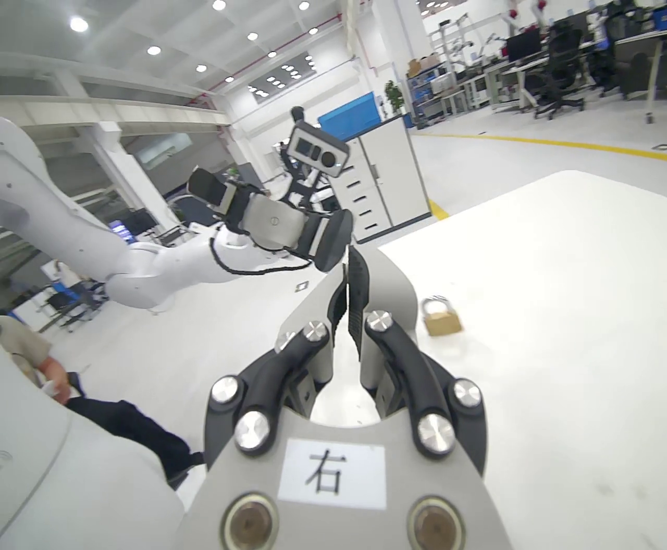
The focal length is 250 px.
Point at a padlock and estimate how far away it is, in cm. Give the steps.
Position in the image: (442, 317)
Endpoints: (424, 321), (455, 310)
Size in pixels = sqrt((455 - 424)^2 + (321 - 310)^2) = 33 px
Actual size ≈ 4.1 cm
Depth = focal length * actual size / size in pixels = 250 * 4.1 / 33 = 31.1 cm
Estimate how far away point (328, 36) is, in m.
5.34
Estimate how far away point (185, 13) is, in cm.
335.0
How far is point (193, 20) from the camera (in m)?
3.55
